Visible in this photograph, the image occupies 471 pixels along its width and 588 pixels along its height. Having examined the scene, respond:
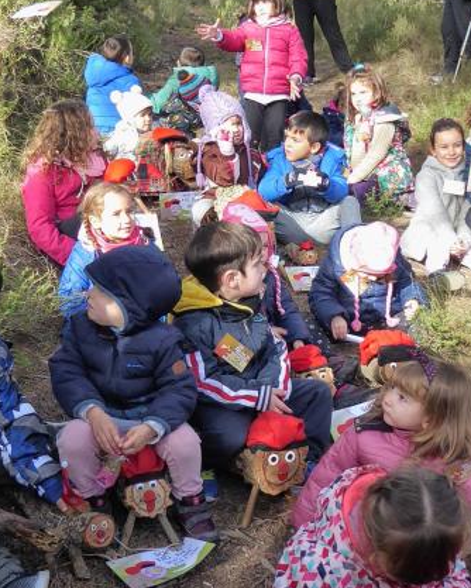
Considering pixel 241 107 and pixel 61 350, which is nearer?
pixel 61 350

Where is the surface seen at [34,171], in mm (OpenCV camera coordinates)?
(-1185, -719, 4737)

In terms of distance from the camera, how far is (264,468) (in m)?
3.00

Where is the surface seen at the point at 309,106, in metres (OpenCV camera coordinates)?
(0.66, -1.66, 7.07)

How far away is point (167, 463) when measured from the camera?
9.60 ft

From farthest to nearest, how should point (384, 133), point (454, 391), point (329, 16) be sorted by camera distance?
point (329, 16)
point (384, 133)
point (454, 391)

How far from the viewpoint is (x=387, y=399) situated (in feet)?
8.54

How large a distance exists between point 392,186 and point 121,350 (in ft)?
11.5

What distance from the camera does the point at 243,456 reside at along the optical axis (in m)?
3.08

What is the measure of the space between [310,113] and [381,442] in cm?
370

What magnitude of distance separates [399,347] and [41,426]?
1386 mm

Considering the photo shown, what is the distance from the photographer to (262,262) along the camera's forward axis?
3.31m

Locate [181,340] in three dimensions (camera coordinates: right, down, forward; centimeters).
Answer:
(-22, 19, 319)

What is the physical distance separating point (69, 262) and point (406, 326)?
1.82m

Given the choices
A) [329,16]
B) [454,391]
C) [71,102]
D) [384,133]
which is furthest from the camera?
[329,16]

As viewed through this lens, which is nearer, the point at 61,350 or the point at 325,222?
the point at 61,350

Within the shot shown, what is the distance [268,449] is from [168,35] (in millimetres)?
11147

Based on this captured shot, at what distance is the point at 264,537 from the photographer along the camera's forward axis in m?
2.95

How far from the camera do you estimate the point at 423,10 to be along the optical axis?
10105 mm

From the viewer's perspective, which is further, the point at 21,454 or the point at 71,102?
the point at 71,102

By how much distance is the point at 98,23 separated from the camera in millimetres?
8139

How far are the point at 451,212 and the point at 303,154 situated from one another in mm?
1117

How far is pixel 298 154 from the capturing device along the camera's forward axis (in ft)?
18.3
